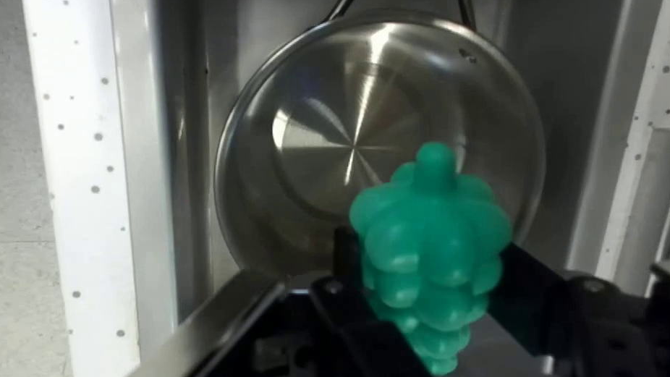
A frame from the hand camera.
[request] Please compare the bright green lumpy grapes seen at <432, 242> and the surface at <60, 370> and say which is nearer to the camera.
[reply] The bright green lumpy grapes seen at <432, 242>.
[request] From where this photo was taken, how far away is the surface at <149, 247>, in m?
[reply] 0.196 meters.
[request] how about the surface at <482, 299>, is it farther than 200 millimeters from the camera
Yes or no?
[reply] No.
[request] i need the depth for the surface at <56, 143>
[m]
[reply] 0.181 meters.
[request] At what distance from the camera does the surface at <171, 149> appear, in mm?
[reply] 188 millimeters.
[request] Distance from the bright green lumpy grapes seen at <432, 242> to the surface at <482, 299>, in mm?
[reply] 25 millimeters.
